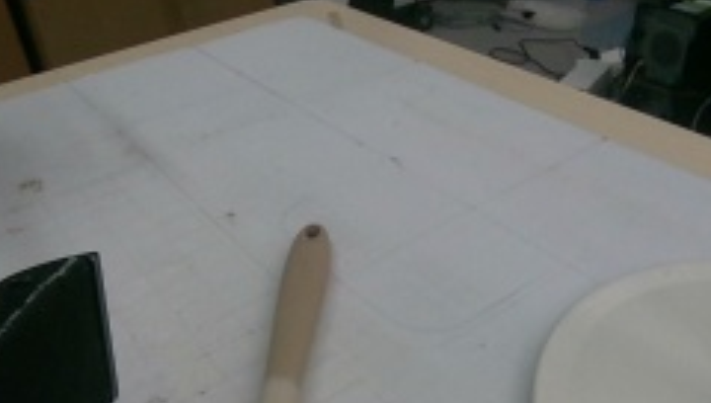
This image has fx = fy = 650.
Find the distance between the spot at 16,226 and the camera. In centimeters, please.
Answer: about 40.4 centimetres
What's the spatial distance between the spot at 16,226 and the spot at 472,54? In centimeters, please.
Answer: about 40.9 centimetres
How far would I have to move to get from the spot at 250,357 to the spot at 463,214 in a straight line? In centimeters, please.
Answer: about 15.6 centimetres
